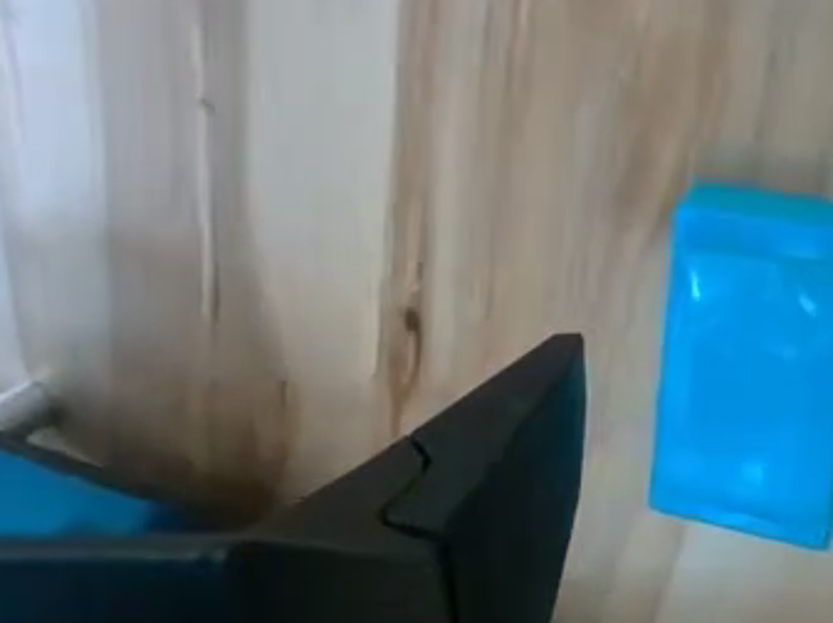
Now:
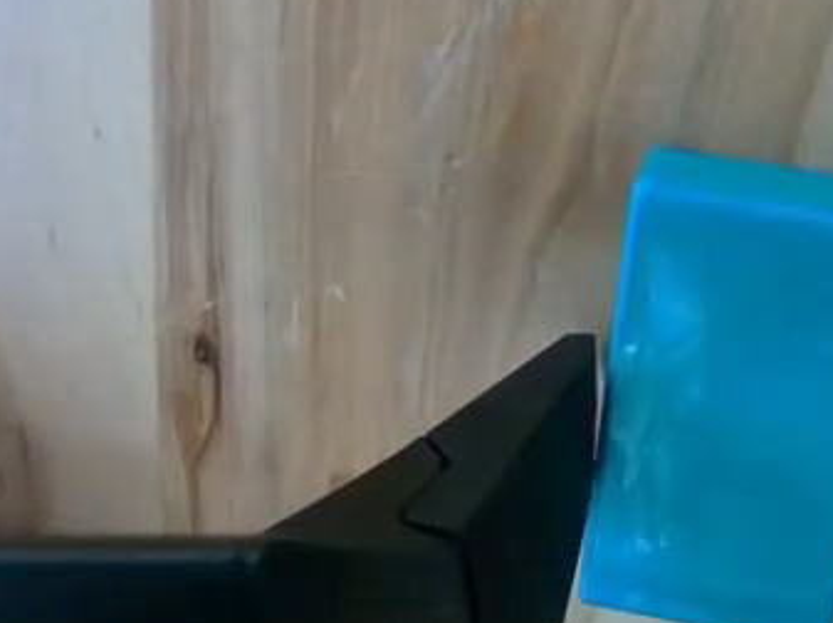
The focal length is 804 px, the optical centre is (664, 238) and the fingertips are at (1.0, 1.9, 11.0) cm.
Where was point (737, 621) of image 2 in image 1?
[761, 528]
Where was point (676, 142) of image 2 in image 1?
[742, 178]
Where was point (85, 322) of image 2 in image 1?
[333, 299]
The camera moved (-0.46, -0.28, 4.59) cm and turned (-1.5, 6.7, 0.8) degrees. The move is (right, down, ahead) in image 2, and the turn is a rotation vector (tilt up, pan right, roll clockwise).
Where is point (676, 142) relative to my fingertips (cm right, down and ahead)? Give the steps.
In image 1: (742, 178)
Lens distortion: small
Without the rotation = (742, 178) rotated by (1.5, -6.7, -0.8) degrees = (647, 157)
Parallax in x = 647 − 676 = -29 px
Pixels from centre = 647 − 664 = -17 px
Depth = (focal length × move right − pixels from centre × move ahead) ÷ parallax = (804 × (-0.46) − (-17) × 4.59) ÷ (-29) = (-369.84 − (-78.03)) ÷ (-29) = -291.81 ÷ (-29) = 10.1 cm
Right of the camera = (x − centre x) × depth ÷ focal length = (676 − 664) × 10.1 ÷ 804 = 0.2 cm
Down from the camera = (y − centre y) × depth ÷ focal length = (142 − 238) × 10.1 ÷ 804 = -1.2 cm
Offset = (right, down, depth) − fingertips = (0.2, -1.2, 10.1) − (1.0, 1.9, 11.0) = (-0.8, -3.1, -0.9) cm
If I closed now, would that point be between the fingertips? no
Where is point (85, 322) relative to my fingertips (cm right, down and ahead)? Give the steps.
In image 1: (333, 299)
Lens distortion: small
Without the rotation = (333, 299) rotated by (1.5, -6.7, -0.8) degrees = (218, 286)
Parallax in x = 218 − 85 = 133 px
Pixels from centre = 218 − 664 = -446 px
Depth = (focal length × move right − pixels from centre × move ahead) ÷ parallax = (804 × (-0.46) − (-446) × 4.59) ÷ 133 = (-369.84 − (-2047.14)) ÷ 133 = 1677.3 ÷ 133 = 12.6 cm
Right of the camera = (x − centre x) × depth ÷ focal length = (85 − 664) × 12.6 ÷ 804 = -9.1 cm
Down from the camera = (y − centre y) × depth ÷ focal length = (322 − 238) × 12.6 ÷ 804 = 1.3 cm
Offset = (right, down, depth) − fingertips = (-9.1, 1.3, 12.6) − (1.0, 1.9, 11.0) = (-10.1, -0.6, 1.6) cm
If I closed now, would that point be between the fingertips? no
